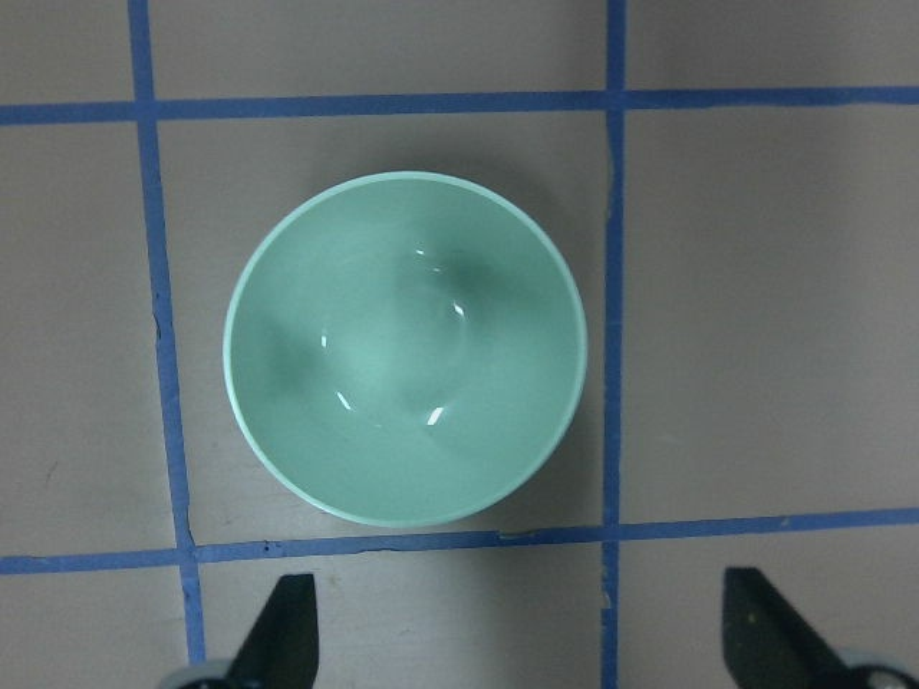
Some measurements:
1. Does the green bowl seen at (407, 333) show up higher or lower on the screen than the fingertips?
The green bowl seen at (407, 333) is higher in the frame.
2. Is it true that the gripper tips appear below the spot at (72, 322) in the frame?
Yes.
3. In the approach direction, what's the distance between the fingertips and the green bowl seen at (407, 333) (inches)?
7.6 inches in the pointing direction.
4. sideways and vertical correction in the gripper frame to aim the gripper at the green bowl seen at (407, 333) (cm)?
It's 4.3 centimeters to the left and 4.3 centimeters up in the gripper's frame.
